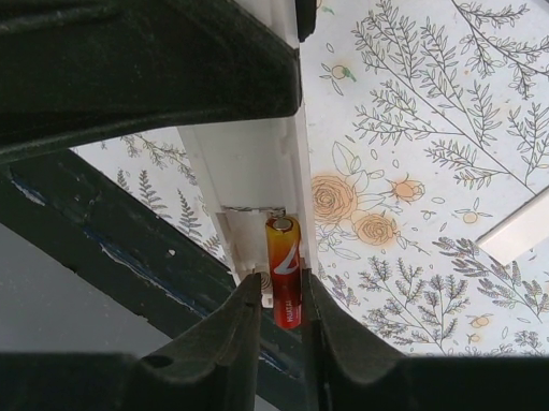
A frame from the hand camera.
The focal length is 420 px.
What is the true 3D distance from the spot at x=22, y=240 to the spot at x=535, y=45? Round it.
43 cm.
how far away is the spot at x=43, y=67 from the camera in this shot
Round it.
8 cm.
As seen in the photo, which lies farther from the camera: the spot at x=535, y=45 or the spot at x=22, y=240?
The spot at x=22, y=240.
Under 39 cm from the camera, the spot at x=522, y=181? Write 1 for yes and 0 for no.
1
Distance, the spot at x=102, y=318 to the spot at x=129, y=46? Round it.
41 cm.
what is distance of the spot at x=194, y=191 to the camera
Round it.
32 cm.
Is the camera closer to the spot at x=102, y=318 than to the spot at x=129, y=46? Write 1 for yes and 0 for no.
0
